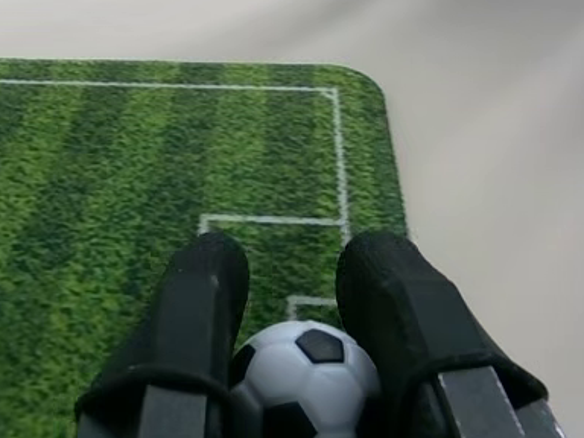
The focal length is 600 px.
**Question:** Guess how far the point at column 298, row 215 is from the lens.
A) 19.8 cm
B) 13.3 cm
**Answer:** B

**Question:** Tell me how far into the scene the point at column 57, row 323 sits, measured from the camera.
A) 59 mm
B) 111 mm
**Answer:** B

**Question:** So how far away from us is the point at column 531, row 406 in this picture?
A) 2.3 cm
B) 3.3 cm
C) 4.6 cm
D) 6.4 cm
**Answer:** D

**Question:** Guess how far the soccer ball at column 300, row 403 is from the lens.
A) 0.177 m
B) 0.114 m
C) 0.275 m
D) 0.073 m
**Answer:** D

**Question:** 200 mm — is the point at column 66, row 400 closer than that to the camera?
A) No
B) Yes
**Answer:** B

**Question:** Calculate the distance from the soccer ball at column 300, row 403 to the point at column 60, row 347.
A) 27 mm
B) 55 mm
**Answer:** B

